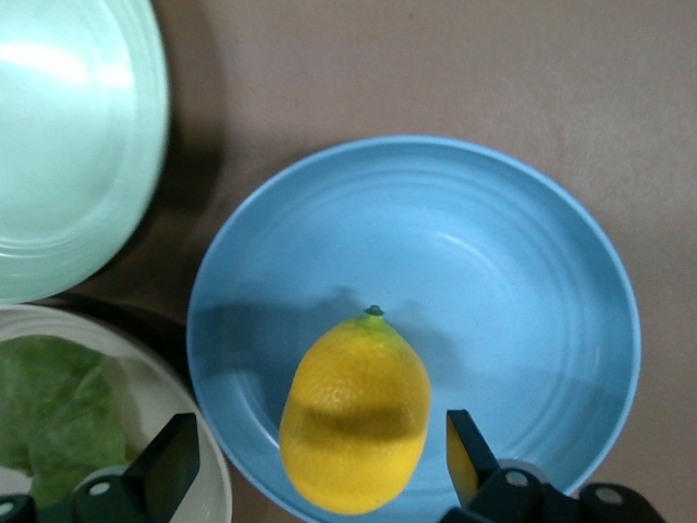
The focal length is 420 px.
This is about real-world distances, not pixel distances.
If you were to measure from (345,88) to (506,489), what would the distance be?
0.163 m

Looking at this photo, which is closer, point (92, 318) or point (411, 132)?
point (411, 132)

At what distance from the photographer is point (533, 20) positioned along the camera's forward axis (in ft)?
0.567

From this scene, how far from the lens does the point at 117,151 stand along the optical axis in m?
0.188

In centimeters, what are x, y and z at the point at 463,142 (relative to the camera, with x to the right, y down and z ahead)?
(4.3, -4.7, 16.3)

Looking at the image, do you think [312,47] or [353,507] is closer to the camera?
[353,507]

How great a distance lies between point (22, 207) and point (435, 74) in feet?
0.677

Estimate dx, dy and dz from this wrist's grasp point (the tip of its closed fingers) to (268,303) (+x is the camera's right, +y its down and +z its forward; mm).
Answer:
(-30, -40, 44)

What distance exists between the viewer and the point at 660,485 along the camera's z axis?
21.8cm

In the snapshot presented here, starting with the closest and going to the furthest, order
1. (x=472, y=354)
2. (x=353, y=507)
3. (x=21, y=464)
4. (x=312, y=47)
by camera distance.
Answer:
(x=353, y=507)
(x=312, y=47)
(x=472, y=354)
(x=21, y=464)

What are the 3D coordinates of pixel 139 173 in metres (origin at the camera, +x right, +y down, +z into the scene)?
(-0.094, -0.040, 0.186)

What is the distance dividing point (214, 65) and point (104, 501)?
0.569 ft

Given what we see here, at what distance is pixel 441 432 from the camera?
215mm

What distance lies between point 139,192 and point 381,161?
0.108 metres

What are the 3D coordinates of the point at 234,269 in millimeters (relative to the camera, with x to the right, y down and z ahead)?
(-54, 3, 196)

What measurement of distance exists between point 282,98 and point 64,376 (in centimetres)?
18.5

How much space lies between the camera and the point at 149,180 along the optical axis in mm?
185

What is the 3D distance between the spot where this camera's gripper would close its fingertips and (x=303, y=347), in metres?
0.058

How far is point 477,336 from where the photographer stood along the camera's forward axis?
20.3 cm

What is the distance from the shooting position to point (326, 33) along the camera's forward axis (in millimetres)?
183

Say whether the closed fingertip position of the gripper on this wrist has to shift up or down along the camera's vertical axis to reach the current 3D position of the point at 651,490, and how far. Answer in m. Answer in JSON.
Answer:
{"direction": "down", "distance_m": 0.060}

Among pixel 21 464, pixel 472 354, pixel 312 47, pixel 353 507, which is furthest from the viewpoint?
pixel 21 464

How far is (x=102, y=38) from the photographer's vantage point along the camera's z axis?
7.11 inches

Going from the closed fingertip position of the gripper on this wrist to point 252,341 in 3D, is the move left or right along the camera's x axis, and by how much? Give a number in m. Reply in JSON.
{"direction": "left", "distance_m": 0.039}

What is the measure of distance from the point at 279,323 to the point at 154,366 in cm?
6.3

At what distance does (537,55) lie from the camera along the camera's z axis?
0.176m

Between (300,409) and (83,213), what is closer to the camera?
(300,409)
